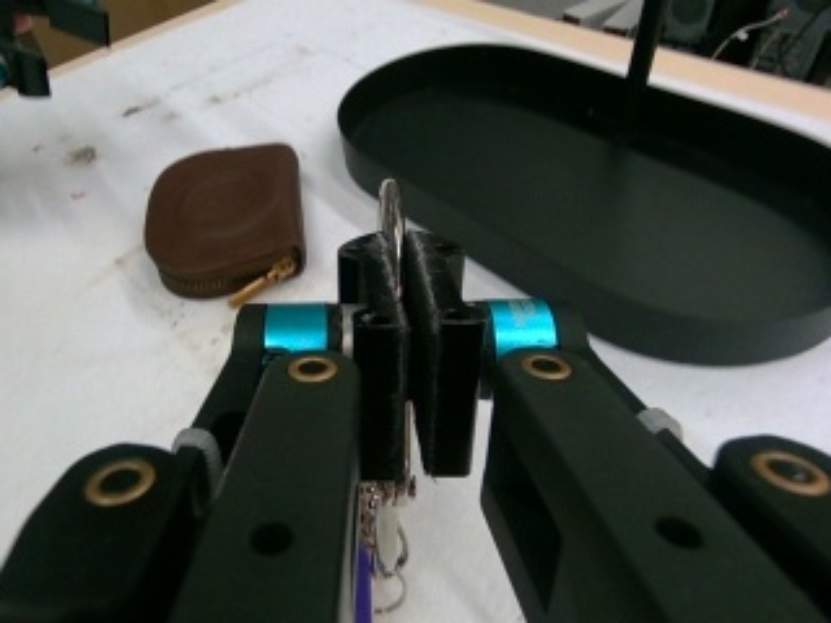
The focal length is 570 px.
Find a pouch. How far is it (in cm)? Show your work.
Pixel: (222, 221)
Edges: (145, 233), (300, 220)
Apparent size = √((300 − 145)² + (233 − 220)²) = 156 px
Physical size ≈ 8.4 cm
Depth = focal length × physical size / apparent size = 570 × 8.4 / 156 = 30.7 cm
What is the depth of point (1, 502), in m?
0.23
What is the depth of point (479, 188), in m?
0.33
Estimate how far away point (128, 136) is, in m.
0.43
